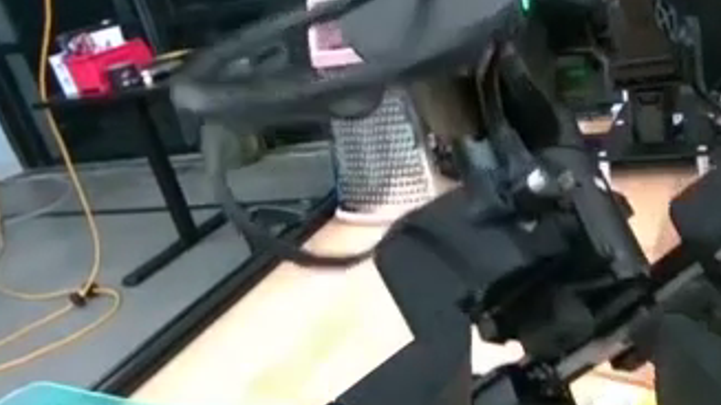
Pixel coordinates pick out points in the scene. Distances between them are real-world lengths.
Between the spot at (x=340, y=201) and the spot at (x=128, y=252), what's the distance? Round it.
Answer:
115 inches
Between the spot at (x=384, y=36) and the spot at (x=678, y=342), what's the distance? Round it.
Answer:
7 inches
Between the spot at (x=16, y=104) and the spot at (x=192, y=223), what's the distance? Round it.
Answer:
95 inches
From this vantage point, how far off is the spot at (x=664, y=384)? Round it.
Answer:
4 inches
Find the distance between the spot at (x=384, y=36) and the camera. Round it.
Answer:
9 inches
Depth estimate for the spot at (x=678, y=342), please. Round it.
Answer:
4 inches
